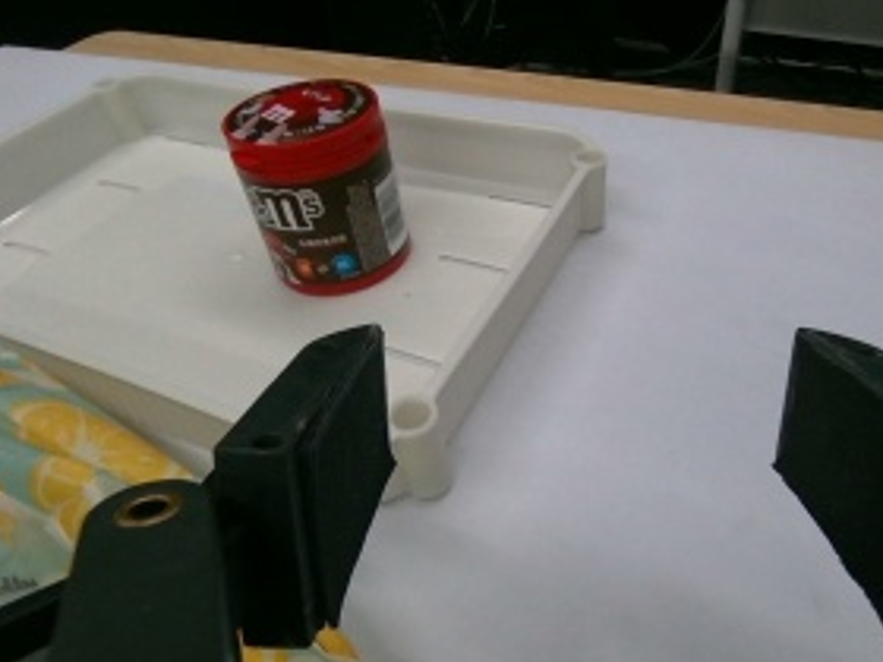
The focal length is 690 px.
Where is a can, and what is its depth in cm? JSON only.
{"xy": [307, 130], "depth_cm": 26.0}
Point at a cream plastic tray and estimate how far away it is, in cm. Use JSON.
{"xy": [74, 247], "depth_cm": 34.9}
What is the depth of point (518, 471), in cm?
23.6
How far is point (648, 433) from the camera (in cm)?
24.4
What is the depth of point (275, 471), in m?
0.070
